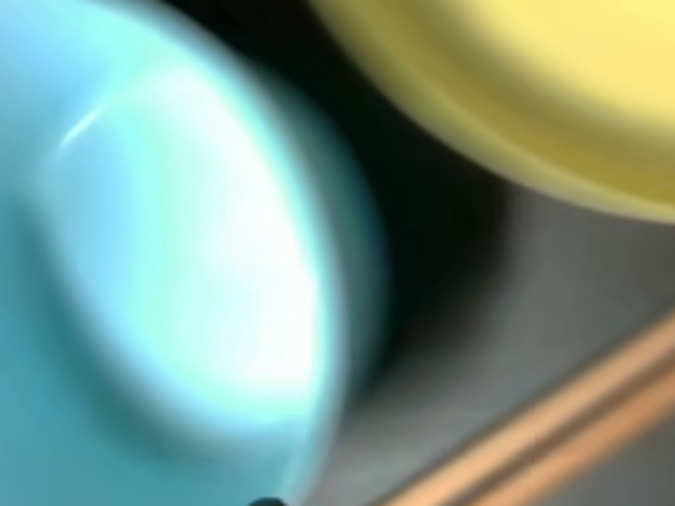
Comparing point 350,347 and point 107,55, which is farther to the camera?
point 107,55

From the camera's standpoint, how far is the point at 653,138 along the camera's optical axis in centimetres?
17.2

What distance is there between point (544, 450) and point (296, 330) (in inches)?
2.45

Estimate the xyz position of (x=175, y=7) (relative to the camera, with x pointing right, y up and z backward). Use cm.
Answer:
(-3.5, 5.6, -22.0)

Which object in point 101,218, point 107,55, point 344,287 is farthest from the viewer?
point 101,218

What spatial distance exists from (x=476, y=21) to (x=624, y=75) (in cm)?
3.3

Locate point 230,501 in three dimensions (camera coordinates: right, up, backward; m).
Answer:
(-0.022, -0.055, -0.215)

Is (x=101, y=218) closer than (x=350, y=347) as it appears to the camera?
No

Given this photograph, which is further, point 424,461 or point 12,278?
point 12,278

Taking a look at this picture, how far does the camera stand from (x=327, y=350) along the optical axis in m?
0.168

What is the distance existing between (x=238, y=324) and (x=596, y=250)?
86 millimetres

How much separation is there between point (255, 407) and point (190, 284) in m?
0.033

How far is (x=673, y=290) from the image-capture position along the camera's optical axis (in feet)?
0.587

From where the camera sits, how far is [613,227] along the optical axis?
183mm

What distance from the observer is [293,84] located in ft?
0.691

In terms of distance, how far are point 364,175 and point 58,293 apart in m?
0.087

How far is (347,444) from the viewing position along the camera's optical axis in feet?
0.715

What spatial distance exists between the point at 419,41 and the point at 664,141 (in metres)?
0.053

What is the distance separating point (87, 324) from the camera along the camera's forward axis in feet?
0.800

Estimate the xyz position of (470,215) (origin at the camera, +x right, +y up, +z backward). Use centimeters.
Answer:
(2.9, 0.8, -19.6)

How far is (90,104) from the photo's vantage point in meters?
0.227

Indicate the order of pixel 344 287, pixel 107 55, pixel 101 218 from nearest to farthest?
1. pixel 344 287
2. pixel 107 55
3. pixel 101 218

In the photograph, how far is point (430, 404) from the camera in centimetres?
20.7
